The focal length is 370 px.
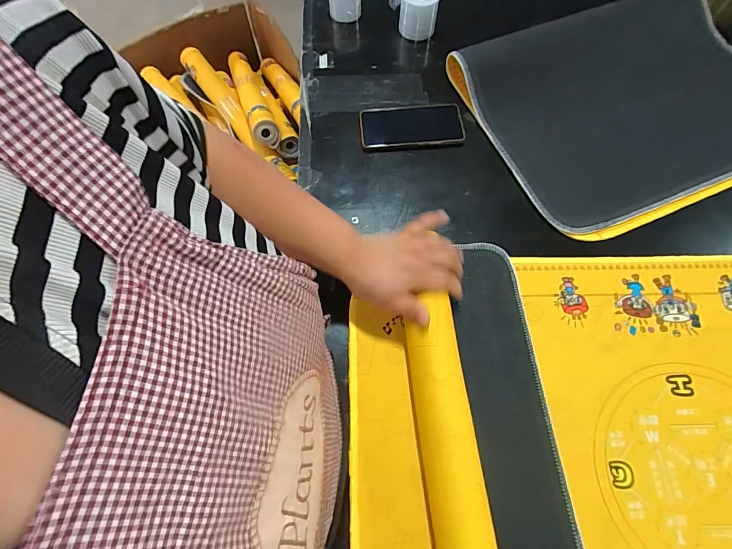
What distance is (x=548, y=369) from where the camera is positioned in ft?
1.53

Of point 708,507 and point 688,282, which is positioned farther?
point 688,282

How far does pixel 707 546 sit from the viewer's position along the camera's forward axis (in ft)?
1.30

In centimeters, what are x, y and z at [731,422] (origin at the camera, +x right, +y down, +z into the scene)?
(43.1, 17.4, 44.1)

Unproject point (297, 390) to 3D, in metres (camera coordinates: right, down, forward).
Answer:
(-0.045, 0.076, 0.247)

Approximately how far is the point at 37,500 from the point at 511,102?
2.347 feet

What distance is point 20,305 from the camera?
0.457 feet

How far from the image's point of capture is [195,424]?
0.585ft

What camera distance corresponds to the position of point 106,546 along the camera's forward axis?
0.15 metres

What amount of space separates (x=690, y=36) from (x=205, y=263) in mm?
906

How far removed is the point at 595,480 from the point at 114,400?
0.48 meters

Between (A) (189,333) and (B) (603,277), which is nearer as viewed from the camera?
(A) (189,333)

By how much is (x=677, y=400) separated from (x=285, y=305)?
493 millimetres

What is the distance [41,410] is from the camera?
0.453ft

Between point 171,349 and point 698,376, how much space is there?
1.915 ft

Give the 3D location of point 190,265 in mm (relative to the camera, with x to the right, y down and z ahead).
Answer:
(-93, -5, 199)

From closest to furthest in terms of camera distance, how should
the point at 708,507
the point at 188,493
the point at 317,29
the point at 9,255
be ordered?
the point at 9,255, the point at 188,493, the point at 708,507, the point at 317,29

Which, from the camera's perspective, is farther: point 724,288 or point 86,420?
point 724,288

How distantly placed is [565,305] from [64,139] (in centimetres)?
52.7

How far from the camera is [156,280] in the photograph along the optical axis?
0.18 meters

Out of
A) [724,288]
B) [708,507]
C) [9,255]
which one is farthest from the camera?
[724,288]

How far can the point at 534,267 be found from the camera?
51.5cm

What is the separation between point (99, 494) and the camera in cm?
14.7
